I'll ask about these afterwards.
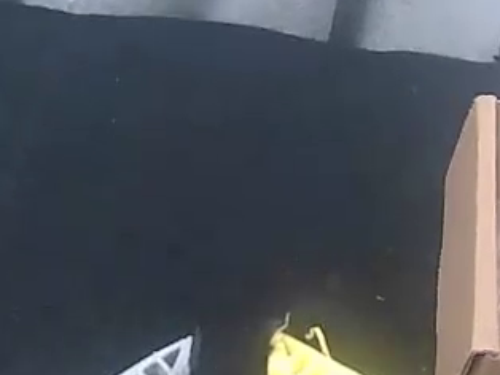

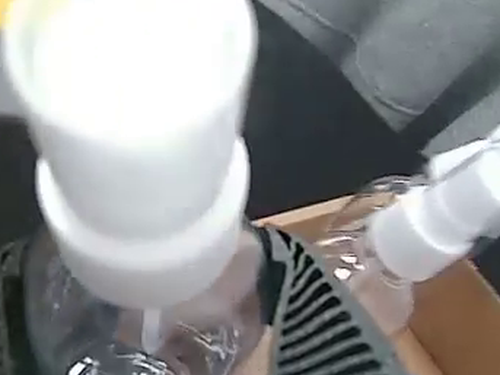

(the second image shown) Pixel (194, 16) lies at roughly 7.0 centimeters from the camera.
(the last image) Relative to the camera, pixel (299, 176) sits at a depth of 37.6 centimeters.
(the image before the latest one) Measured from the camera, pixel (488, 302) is 21.8 centimeters away.
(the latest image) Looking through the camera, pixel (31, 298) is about 10.9 centimeters away.
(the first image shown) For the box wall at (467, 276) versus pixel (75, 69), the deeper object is pixel (75, 69).
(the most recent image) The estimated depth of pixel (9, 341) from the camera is 10.1 centimeters.
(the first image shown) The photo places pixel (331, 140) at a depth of 37.1 centimeters.
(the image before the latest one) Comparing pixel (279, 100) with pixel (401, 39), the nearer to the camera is pixel (279, 100).
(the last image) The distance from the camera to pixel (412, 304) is 20.9 centimeters.
